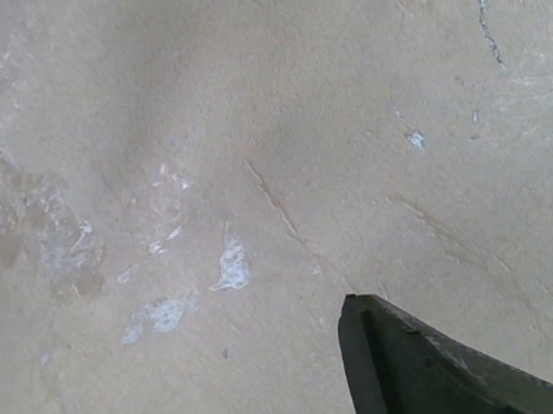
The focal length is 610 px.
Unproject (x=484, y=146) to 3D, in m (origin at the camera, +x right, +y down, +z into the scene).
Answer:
(0.077, -0.023, 0.241)

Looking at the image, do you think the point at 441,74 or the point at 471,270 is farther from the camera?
the point at 471,270

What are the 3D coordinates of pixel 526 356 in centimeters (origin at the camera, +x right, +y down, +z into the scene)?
(10.2, 6.2, 26.6)

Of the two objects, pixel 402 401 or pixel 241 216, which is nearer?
pixel 402 401

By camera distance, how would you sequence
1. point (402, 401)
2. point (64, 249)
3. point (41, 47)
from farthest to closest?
point (64, 249), point (41, 47), point (402, 401)

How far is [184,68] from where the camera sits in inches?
9.01

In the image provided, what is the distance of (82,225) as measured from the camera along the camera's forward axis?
24.5cm

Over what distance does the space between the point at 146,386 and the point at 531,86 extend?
19.8cm

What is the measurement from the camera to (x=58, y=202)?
0.793 feet

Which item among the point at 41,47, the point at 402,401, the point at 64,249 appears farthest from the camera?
the point at 64,249

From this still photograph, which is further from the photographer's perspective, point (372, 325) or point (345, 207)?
point (345, 207)

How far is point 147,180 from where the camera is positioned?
240mm

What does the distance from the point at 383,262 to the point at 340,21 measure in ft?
0.31

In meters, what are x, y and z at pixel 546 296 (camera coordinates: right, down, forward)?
(0.107, 0.036, 0.259)

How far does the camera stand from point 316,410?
0.890ft

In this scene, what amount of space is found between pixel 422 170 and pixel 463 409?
0.16m

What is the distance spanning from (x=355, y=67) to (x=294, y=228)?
6.6 cm

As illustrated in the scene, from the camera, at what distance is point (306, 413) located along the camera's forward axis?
0.27 metres

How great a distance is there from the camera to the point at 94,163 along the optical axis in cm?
23.8

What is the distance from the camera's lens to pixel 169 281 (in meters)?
0.25

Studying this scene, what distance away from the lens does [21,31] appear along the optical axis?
22.3 cm

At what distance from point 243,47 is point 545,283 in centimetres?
15.2

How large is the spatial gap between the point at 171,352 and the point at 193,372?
0.01 metres
